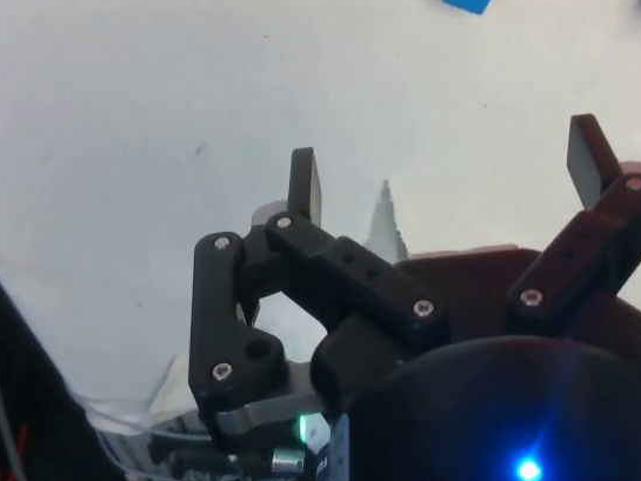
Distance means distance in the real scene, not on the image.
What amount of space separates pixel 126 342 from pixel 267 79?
36.8cm

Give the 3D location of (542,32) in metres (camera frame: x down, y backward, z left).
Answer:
(-0.146, -0.501, -0.155)

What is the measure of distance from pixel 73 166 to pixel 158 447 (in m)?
0.48

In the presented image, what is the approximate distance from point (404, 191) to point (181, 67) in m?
0.21

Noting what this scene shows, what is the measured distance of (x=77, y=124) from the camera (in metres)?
0.56

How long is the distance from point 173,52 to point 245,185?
0.13 m

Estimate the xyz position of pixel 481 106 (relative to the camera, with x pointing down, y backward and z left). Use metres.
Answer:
(-0.103, -0.546, -0.123)

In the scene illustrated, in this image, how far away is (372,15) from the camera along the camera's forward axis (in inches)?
19.31

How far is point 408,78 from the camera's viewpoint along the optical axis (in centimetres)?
52.6

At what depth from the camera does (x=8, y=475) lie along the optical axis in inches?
43.16

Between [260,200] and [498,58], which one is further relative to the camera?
[260,200]

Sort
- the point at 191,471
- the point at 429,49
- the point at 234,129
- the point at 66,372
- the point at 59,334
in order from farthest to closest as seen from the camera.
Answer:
the point at 191,471 → the point at 66,372 → the point at 59,334 → the point at 234,129 → the point at 429,49

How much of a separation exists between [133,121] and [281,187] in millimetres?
129

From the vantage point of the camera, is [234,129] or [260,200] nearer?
[234,129]

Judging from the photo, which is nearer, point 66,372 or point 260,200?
point 260,200

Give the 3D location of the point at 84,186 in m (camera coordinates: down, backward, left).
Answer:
(-0.045, -0.601, 0.196)

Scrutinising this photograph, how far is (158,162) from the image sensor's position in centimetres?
58.4

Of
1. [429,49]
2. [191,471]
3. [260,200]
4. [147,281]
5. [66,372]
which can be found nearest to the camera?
[429,49]

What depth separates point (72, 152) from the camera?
575 mm

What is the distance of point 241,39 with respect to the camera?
50.3cm

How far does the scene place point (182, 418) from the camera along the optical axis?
0.87 meters

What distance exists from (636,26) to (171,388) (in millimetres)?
583

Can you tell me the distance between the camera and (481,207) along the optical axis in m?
0.62
